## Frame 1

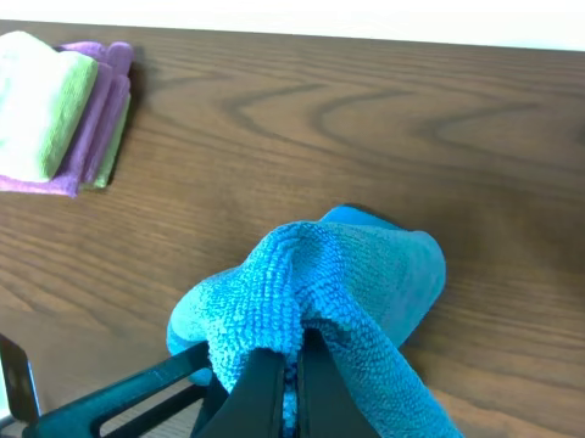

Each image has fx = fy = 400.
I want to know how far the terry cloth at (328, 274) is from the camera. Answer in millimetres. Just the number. 99
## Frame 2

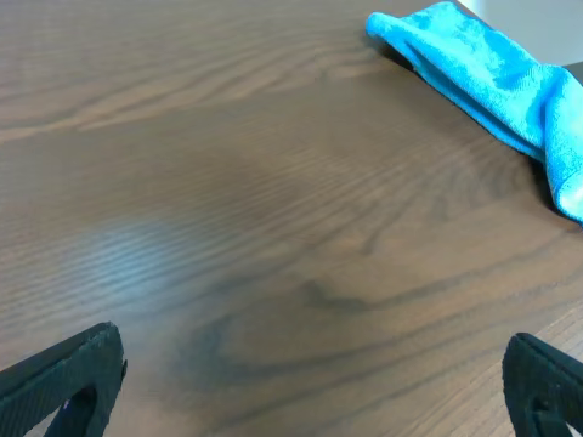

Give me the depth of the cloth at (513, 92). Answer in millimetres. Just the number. 369
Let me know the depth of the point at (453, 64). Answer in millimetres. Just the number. 386
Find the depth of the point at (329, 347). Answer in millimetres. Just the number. 242
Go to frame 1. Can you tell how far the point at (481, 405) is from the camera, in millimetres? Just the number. 285
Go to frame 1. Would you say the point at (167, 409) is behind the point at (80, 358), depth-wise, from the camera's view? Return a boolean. False
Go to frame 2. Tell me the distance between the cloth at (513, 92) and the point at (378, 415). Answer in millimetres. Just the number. 322
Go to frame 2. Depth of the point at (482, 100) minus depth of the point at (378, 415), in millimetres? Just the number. 155
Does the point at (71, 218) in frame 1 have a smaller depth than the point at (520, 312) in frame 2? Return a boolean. False
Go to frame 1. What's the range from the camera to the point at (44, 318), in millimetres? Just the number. 368
